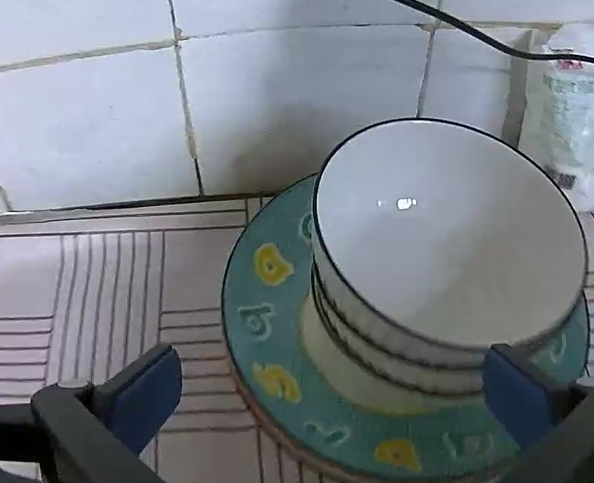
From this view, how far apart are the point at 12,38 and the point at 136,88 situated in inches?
2.91

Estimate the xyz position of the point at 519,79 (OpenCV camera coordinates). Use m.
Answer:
(0.133, -0.098, 0.309)

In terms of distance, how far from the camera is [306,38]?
0.905 feet

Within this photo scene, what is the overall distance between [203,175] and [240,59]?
0.293 ft

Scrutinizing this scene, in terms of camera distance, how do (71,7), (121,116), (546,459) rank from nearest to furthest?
1. (546,459)
2. (71,7)
3. (121,116)

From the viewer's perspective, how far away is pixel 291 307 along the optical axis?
0.29 metres

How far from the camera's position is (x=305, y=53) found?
28.2 cm

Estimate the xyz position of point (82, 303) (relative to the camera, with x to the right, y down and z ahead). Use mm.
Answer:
(-130, 37, 321)

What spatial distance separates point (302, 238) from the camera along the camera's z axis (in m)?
0.31

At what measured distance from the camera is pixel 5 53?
250 mm

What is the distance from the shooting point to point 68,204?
1.141 feet

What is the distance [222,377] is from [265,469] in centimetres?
5.7

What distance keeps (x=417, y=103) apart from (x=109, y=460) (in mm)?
283

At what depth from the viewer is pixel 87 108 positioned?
0.29 metres

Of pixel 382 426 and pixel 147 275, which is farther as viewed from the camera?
pixel 147 275

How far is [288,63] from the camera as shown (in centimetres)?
28.6

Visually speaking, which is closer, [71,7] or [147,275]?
[71,7]
